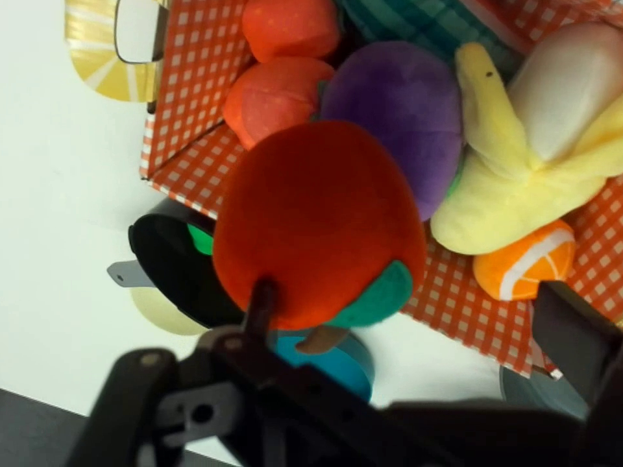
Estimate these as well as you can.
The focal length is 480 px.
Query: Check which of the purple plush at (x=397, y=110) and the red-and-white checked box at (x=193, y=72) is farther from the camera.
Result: That's the red-and-white checked box.
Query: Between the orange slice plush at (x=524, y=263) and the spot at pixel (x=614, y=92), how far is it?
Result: 3.9 inches
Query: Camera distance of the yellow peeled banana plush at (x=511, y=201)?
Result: 8.4 inches from the camera.
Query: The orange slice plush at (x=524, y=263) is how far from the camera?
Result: Its depth is about 9.9 inches.
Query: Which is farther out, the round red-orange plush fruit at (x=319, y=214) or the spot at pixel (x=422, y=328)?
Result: I think the spot at pixel (x=422, y=328).
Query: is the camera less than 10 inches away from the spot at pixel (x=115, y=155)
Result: Nope
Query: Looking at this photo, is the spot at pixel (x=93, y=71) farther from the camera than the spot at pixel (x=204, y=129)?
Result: Nope
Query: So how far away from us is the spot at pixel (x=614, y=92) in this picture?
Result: Estimated at 7.2 inches.
